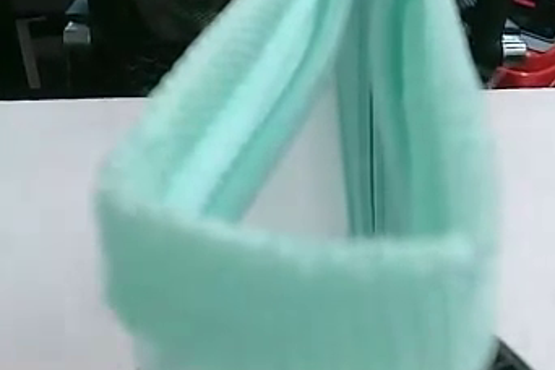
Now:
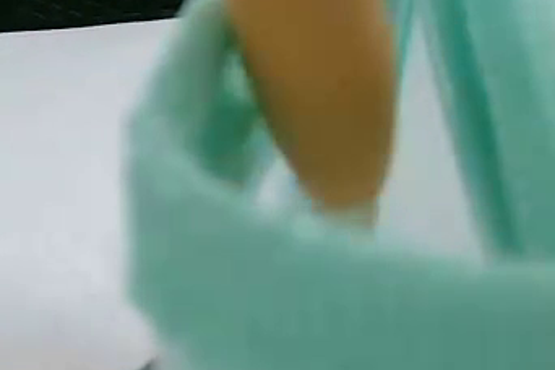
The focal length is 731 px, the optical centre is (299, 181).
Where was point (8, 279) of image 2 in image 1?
[117, 334]
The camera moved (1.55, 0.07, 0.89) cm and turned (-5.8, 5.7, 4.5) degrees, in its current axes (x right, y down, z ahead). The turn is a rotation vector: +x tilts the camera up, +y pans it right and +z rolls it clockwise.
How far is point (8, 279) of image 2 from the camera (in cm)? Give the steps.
In image 1: (117, 334)
Lens distortion: small
With the camera's turn undone = (117, 334) rotated by (5.8, -5.7, -4.5) degrees = (51, 278)
Shift in x = 51 - 8 = 43 px
Pixels from centre = 51 - 299 = -248 px
Depth = (focal length × move right - pixels from centre × move ahead) / shift = (731 × 1.55 - (-248) × 0.89) / 43 = (1133.05 - (-220.72)) / 43 = 1353.77 / 43 = 31.5 cm
